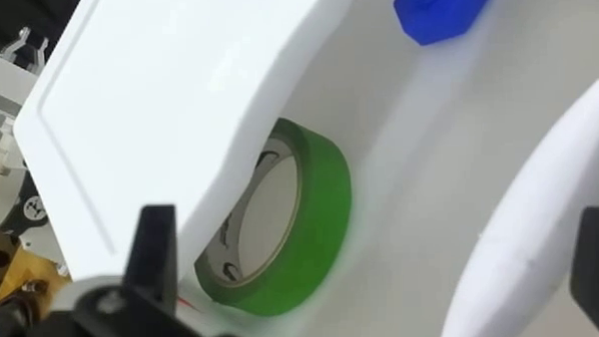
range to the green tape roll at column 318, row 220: 36 centimeters
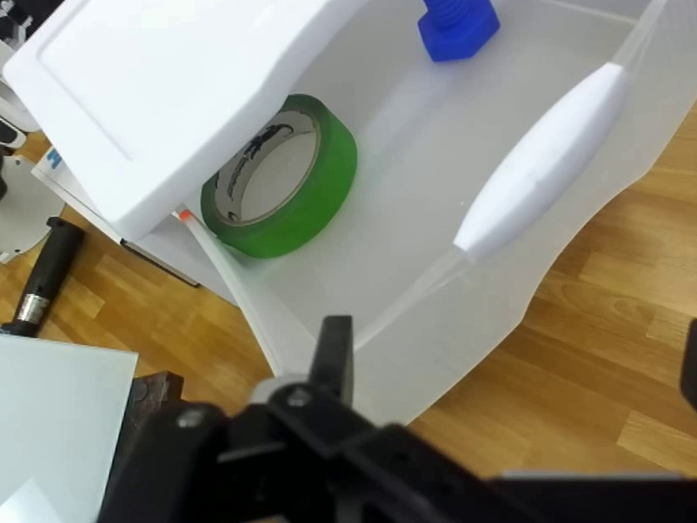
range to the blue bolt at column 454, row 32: 36 centimeters
